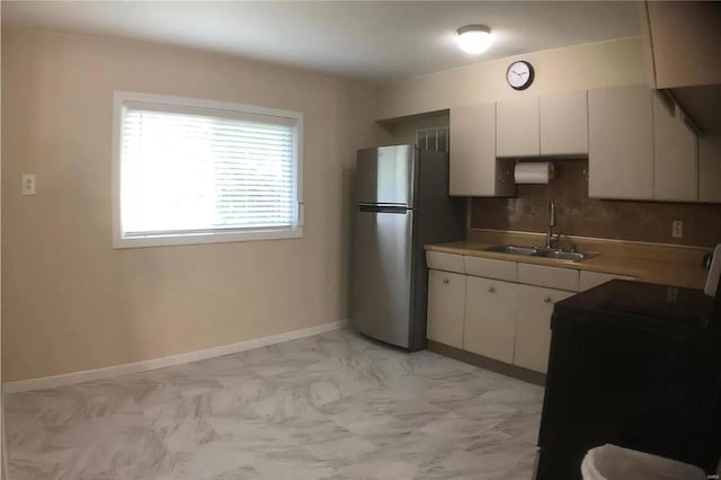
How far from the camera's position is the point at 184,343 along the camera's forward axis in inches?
143

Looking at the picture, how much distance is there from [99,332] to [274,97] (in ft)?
7.18

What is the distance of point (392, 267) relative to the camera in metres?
3.92

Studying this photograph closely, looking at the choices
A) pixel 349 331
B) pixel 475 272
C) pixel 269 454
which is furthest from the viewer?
pixel 349 331

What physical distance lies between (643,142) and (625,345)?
191 cm

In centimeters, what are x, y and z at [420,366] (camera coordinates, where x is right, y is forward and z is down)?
(45, 360, 94)

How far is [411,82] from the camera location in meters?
4.31

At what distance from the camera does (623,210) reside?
131 inches

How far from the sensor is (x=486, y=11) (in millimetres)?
2672

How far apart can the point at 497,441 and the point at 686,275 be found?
4.44ft

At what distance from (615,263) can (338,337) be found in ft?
7.59

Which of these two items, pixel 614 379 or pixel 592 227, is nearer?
pixel 614 379

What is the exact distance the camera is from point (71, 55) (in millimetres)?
3088

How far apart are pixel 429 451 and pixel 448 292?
1.52 metres

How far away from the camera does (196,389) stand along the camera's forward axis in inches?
123

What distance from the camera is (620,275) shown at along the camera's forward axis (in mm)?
2805

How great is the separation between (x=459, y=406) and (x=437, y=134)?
2.47 meters

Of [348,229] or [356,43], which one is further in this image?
[348,229]

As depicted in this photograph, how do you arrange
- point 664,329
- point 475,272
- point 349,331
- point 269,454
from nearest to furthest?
1. point 664,329
2. point 269,454
3. point 475,272
4. point 349,331

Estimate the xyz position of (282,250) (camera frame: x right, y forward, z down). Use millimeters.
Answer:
(-661, 4102, 90)

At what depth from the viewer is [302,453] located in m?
2.38

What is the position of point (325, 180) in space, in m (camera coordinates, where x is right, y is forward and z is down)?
(-0.32, 4.33, -0.53)

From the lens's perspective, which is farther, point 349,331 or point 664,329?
point 349,331
